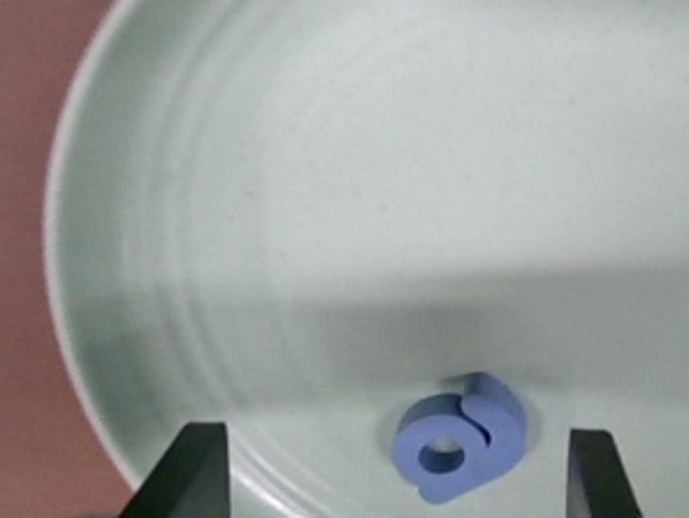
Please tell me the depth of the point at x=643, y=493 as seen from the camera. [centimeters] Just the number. 21.8
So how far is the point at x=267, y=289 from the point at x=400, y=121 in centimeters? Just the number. 5.3
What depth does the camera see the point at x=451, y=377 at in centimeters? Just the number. 21.6
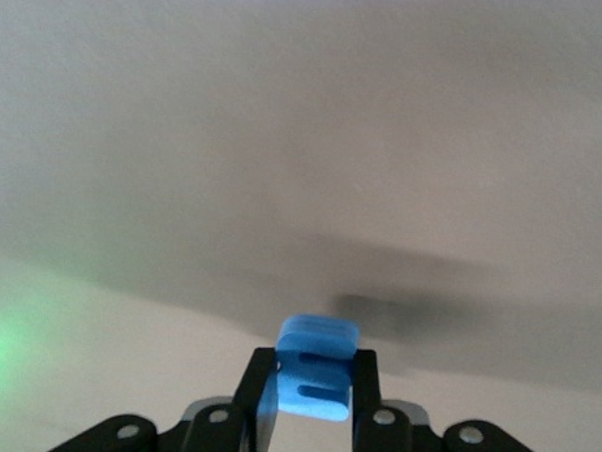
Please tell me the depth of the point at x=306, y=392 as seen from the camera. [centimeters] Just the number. 15.7
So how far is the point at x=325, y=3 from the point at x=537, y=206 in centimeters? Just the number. 7.2
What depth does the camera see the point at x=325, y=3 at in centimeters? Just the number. 11.0
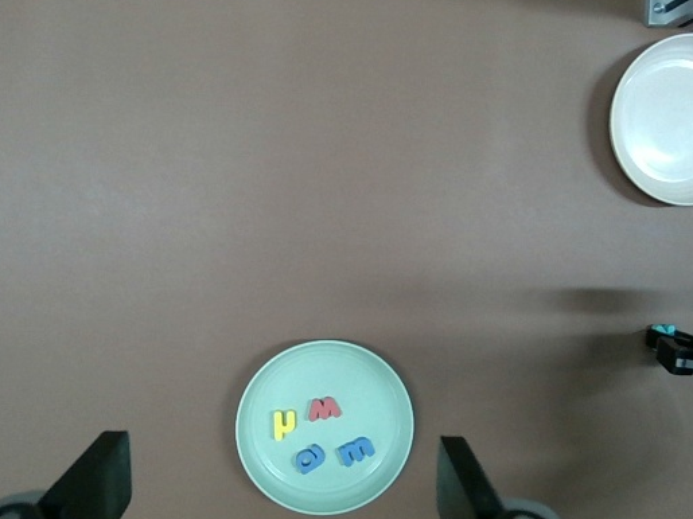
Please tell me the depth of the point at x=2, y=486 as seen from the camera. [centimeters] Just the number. 55.2
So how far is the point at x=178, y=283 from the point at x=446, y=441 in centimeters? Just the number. 48.1
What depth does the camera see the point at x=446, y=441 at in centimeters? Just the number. 14.6
